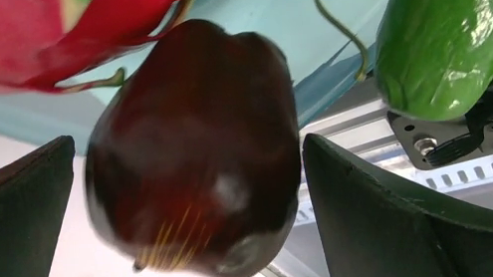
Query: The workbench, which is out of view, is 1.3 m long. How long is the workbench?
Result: The workbench is 1.3 m long.
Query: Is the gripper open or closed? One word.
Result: Open
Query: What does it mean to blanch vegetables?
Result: Boil briefly, then cool quickly.
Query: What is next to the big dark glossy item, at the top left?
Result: A shiny red item with a thin stem is next to it.
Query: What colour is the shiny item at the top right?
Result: The shiny item at the top right is green.
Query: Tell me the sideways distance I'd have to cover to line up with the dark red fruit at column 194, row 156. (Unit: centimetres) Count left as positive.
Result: -0.2
